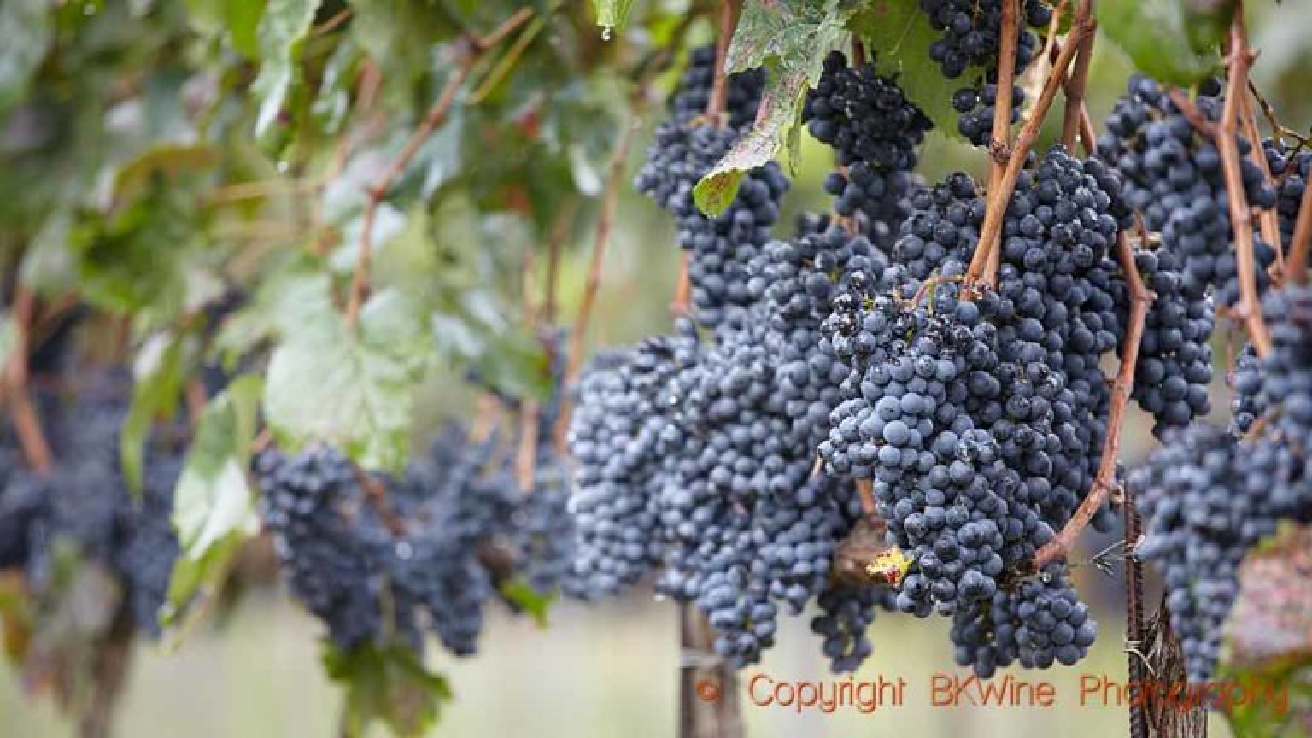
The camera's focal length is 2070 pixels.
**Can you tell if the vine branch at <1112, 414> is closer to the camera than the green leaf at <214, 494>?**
yes

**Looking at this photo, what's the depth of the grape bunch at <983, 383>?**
86.3 centimetres

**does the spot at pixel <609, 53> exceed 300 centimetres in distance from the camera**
no

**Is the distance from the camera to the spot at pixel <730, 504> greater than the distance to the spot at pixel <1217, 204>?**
yes

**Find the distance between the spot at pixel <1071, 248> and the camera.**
88.9 centimetres

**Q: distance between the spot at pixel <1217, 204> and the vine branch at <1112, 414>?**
12.0 centimetres

